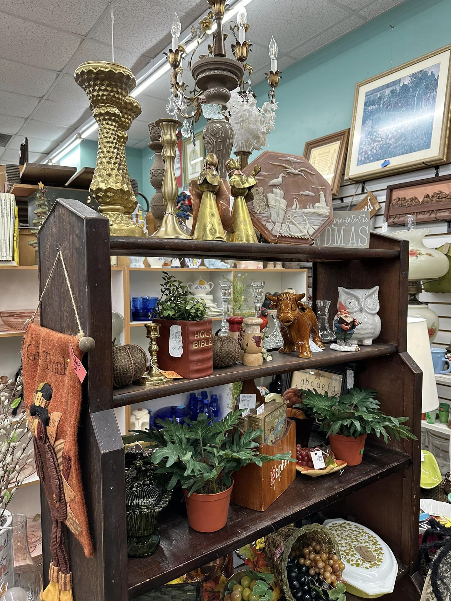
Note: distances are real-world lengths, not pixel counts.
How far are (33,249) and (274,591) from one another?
187 centimetres

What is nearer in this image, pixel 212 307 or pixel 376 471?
pixel 376 471

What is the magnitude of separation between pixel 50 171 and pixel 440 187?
2.21 meters

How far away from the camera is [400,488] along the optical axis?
4.79ft

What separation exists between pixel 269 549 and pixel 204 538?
1.65 feet

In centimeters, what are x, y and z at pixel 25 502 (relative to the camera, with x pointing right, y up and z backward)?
(-109, -111, -219)

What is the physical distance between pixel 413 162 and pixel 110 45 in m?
2.33

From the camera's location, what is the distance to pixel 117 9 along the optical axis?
268 centimetres

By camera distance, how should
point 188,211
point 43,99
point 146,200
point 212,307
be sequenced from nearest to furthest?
point 146,200 < point 188,211 < point 212,307 < point 43,99

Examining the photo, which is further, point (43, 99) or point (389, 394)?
point (43, 99)

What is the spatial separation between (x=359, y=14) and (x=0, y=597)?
3516 mm

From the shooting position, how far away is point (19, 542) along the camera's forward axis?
3.36 feet

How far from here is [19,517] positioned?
1.03 meters

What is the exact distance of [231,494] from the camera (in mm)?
1167

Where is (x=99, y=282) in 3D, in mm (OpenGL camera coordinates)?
(-254, 36, -802)

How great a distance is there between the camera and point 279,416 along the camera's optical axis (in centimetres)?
125

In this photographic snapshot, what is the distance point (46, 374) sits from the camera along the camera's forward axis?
0.91 metres

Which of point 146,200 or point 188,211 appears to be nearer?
point 146,200

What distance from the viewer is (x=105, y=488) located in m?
0.77

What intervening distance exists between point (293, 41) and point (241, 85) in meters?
2.04

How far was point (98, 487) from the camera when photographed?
782 mm

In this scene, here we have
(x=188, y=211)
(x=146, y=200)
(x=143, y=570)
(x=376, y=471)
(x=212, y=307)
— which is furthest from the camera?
(x=212, y=307)

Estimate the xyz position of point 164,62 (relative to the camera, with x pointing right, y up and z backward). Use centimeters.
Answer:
(-50, 196, -327)
